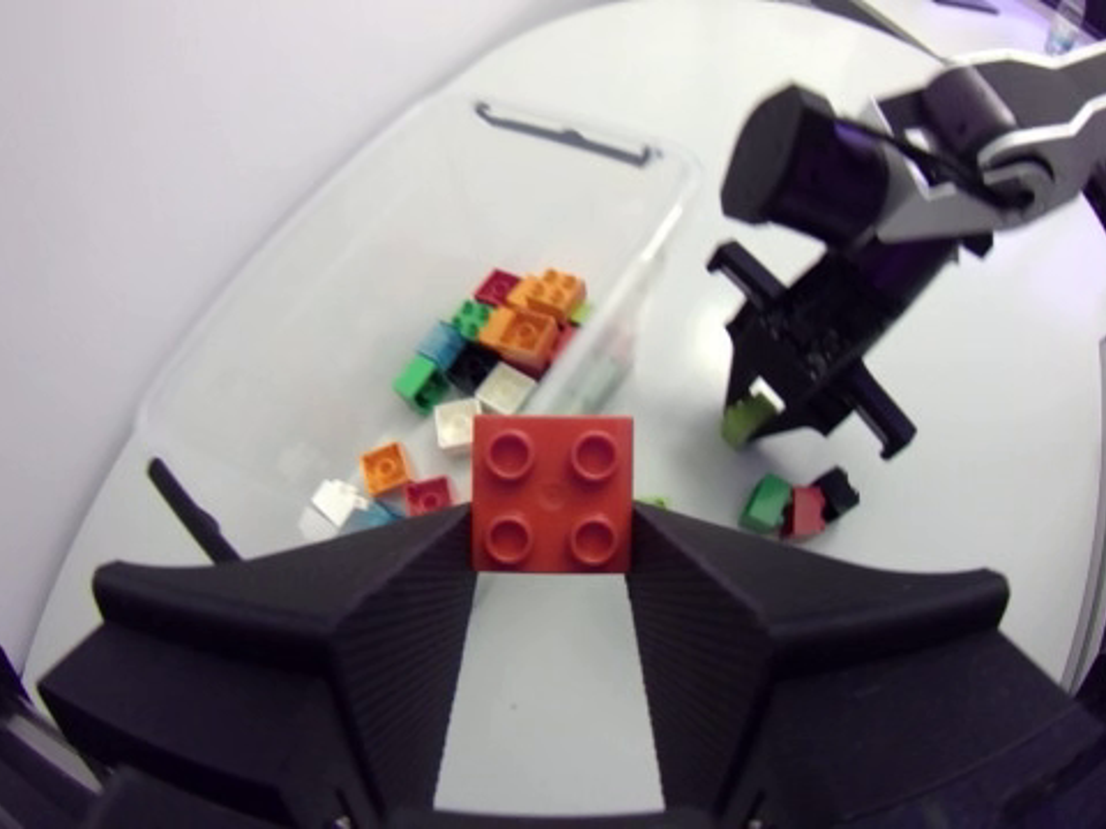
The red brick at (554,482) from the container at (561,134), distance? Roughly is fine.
About 24 centimetres
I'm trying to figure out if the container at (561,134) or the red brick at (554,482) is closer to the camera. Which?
The red brick
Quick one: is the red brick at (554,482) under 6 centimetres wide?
Yes
